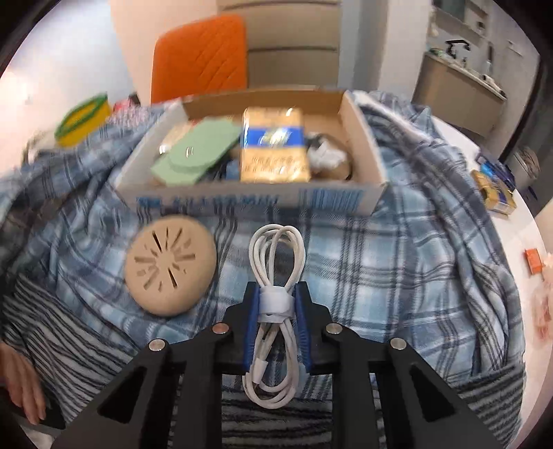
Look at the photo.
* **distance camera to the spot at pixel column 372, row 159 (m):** 0.159
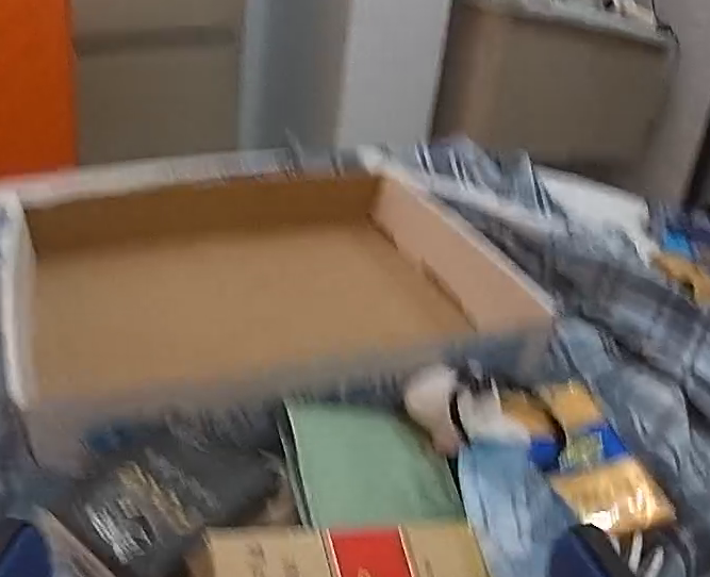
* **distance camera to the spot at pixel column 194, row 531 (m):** 0.175
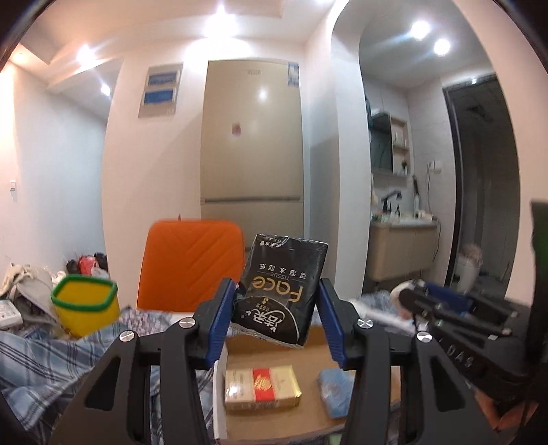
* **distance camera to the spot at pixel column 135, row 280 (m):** 1.407
